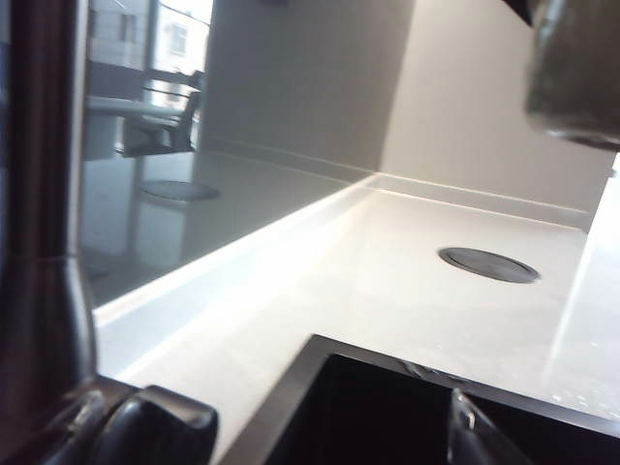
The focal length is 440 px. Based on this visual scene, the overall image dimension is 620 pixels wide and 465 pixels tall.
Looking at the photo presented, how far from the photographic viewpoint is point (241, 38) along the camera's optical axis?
0.45 m

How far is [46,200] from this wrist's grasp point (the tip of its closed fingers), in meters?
0.12

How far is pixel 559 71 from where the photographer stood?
0.10m

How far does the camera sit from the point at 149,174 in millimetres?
358

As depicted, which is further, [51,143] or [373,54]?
[373,54]

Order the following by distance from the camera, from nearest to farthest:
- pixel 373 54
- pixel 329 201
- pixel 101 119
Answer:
pixel 101 119 < pixel 329 201 < pixel 373 54

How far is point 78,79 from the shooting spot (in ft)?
0.50

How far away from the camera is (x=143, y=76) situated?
0.33 m

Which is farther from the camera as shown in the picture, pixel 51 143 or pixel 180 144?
pixel 180 144

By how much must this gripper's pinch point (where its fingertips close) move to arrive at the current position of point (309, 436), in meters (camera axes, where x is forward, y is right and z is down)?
(0.261, 0.002, 0.125)

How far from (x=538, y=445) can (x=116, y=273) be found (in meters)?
0.37

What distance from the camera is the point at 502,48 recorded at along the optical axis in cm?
104.5

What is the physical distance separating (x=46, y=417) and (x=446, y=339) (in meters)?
0.38

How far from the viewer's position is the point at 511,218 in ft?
3.81

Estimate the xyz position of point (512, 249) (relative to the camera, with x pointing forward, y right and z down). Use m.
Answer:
(0.855, 0.377, 0.031)

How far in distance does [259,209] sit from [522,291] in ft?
1.32

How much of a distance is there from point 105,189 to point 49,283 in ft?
0.56

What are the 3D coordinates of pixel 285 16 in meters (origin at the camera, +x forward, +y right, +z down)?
(0.525, -0.039, -0.258)

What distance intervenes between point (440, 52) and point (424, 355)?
2.950 feet

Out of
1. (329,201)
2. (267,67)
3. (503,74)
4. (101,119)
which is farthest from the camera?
(503,74)

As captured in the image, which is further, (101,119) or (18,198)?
(101,119)

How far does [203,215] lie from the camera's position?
44.5 cm

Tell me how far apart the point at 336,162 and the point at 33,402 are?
0.71 metres

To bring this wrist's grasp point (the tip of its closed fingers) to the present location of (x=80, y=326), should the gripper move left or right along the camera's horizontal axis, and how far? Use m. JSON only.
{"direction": "left", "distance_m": 0.083}

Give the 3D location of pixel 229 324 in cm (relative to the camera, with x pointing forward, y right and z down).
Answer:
(42.6, -8.6, 8.7)

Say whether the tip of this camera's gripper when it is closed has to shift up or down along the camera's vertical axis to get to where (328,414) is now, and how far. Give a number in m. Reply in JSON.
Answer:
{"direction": "down", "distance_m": 0.121}

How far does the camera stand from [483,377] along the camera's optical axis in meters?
0.40
